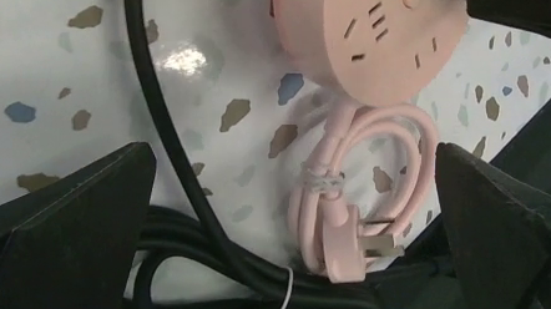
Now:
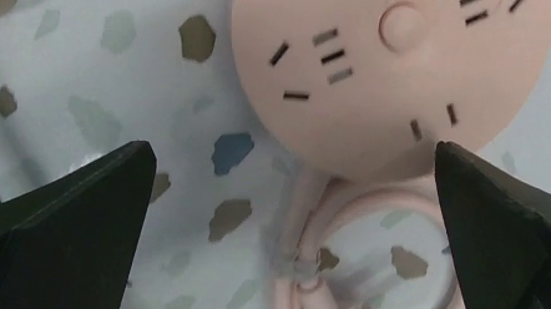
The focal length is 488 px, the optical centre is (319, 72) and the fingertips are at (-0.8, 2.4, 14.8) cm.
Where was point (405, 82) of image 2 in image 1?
[415, 33]
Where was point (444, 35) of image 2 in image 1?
out of view
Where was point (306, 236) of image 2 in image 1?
[336, 157]
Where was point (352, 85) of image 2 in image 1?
[387, 39]
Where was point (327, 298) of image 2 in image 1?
[343, 204]
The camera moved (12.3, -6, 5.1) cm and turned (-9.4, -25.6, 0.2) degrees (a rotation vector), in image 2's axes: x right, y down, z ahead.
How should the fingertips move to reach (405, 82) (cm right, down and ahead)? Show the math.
Match in image 1: (415, 33)
Lens distortion: small
With the camera's turn undone = (415, 33) rotated by (9.4, 25.6, -0.2) degrees = (691, -70)
Disparity in x = 691 - 405 = 286 px
Pixels from centre = 691 - 319 = 372 px
Depth = (focal length * move right - pixels from centre * move ahead) / disparity = (488 * 12.3 - 372 * 5.1) / 286 = (6002.4 - 1897.2) / 286 = 4105.2 / 286 = 14.4 cm
Right of the camera = (x - centre x) * depth / focal length = (405 - 319) * 14.4 / 488 = 2.5 cm
Down from the camera = (y - centre y) * depth / focal length = (82 - 72) * 14.4 / 488 = 0.3 cm
Offset = (right, down, depth) - fingertips = (2.5, 0.3, 14.4) - (-0.8, 2.4, 14.8) = (3.3, -2.1, -0.4) cm
Would the fingertips close on that exact spot? no
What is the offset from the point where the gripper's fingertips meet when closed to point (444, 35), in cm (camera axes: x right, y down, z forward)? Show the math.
Match in image 1: out of view, so can't triangulate
Depth by eye: about 14.6 cm
Right of the camera = (x - centre x) * depth / focal length = (444 - 319) * 14.6 / 488 = 3.7 cm
Down from the camera = (y - centre y) * depth / focal length = (35 - 72) * 14.6 / 488 = -1.1 cm
Offset = (right, down, depth) - fingertips = (3.7, -1.1, 14.6) - (-0.8, 2.4, 14.8) = (4.5, -3.5, -0.2) cm
Would the fingertips close on that exact spot? no
